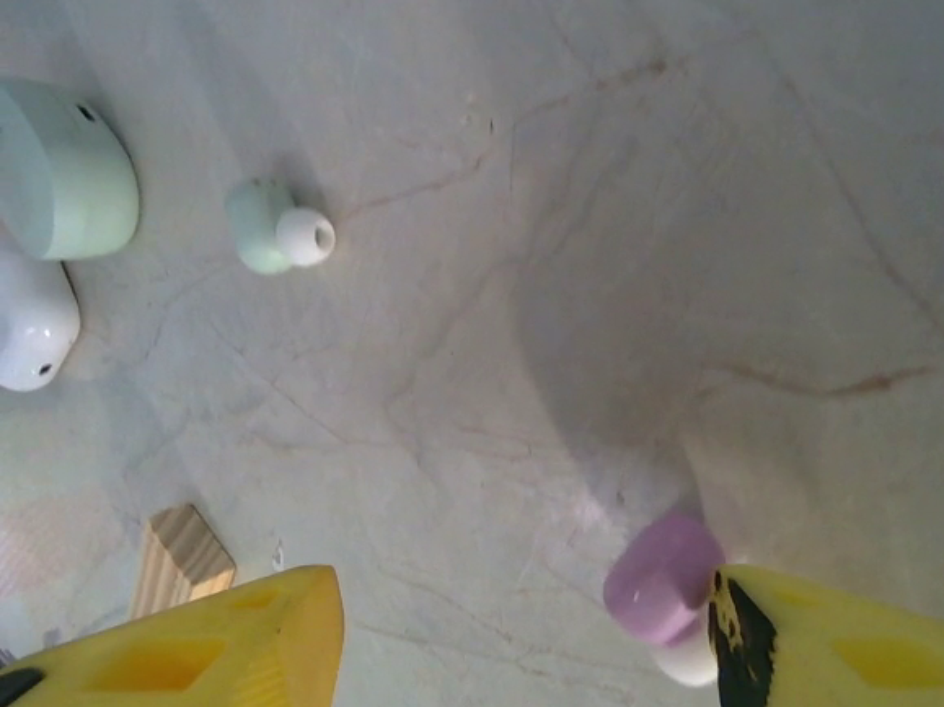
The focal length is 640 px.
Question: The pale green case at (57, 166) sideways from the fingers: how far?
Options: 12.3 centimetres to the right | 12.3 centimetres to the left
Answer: 12.3 centimetres to the left

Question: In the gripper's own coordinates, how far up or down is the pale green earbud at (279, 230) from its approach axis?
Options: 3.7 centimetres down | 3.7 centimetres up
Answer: 3.7 centimetres up

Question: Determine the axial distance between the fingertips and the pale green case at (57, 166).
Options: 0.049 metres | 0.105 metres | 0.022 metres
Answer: 0.105 metres

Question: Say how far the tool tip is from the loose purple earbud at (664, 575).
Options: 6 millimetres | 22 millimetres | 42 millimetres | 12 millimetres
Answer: 22 millimetres

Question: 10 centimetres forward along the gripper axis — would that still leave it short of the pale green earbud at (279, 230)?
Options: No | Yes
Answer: No

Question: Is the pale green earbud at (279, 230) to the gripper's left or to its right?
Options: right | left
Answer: left

